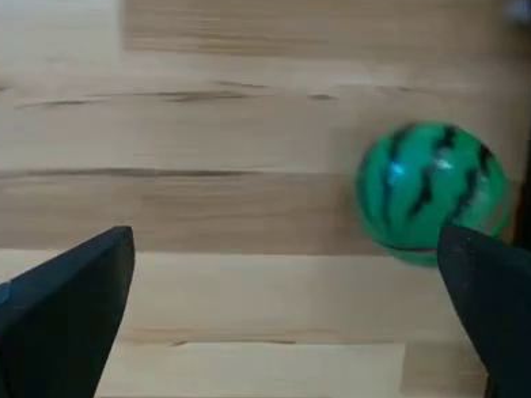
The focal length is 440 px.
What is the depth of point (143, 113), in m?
0.21
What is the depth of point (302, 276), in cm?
23.8
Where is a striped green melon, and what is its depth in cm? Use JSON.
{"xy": [432, 188], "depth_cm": 17.1}
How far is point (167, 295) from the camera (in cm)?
23.7
